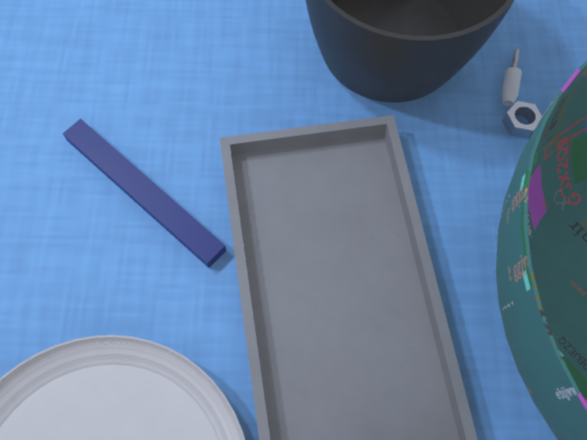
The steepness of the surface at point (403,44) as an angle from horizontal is 88 degrees.
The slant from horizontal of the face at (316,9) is 85 degrees.
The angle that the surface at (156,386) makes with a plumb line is 90 degrees.
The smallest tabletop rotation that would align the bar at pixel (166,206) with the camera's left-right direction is 42 degrees.
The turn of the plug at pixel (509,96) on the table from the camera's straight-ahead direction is 13 degrees.
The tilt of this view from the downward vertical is 22 degrees.
